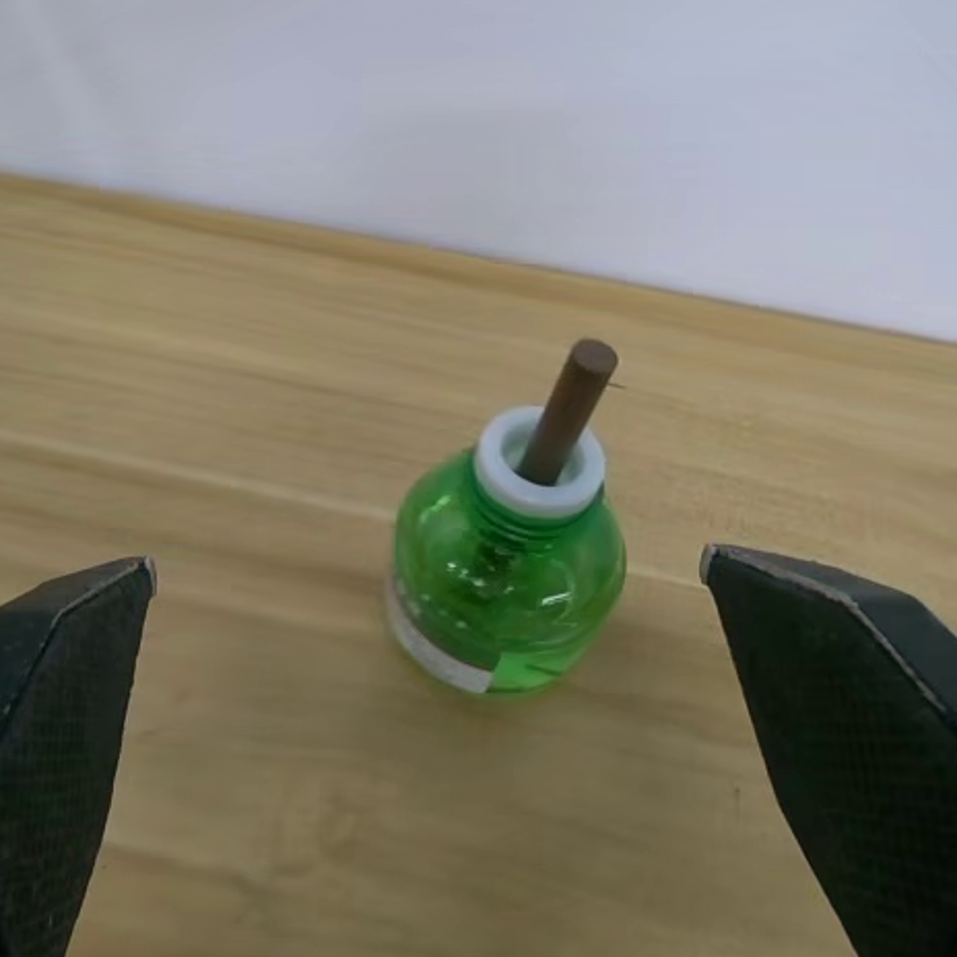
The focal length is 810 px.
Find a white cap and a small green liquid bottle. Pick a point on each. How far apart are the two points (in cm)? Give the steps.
White cap: at (502, 444), depth: about 12.2 cm
Small green liquid bottle: at (508, 578), depth: about 13.0 cm
Gap in the image plane: about 2.1 cm
Depth gap = 13.0 - 12.2 = 0.8 cm
Distance = sqrt(gap in the image plane^2 + depth gap^2) = sqrt(2.1^2 + 0.8^2) = 2.2 cm
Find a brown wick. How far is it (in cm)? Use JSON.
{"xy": [553, 434], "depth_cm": 11.3}
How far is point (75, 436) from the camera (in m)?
0.189
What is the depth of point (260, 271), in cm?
22.6
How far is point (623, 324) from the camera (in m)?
0.226
